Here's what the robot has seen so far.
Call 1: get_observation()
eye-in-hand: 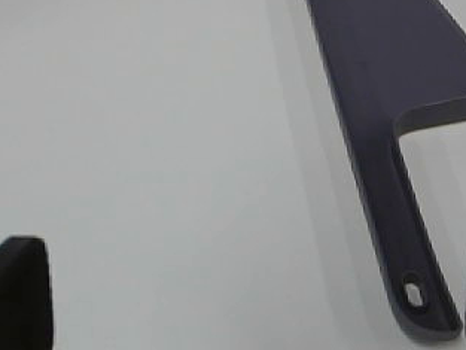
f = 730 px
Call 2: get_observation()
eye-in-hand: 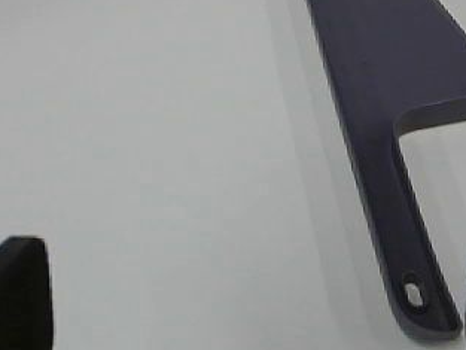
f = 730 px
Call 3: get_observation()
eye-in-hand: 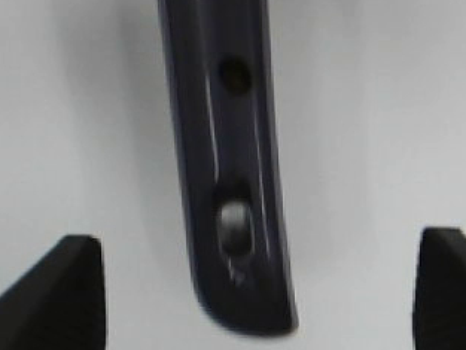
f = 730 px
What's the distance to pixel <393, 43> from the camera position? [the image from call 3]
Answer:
~8.5 inches
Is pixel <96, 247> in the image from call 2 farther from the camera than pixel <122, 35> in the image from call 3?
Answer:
Yep
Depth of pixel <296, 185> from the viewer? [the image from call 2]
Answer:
~17.0 inches
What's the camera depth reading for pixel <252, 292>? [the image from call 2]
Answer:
~15.7 inches
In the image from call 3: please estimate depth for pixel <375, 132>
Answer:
~9.0 inches
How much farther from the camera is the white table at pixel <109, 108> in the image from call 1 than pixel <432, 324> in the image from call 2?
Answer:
4.7 inches
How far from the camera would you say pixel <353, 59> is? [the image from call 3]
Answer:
~8.5 inches
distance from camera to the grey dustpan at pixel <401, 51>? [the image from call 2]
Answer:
~18.7 inches
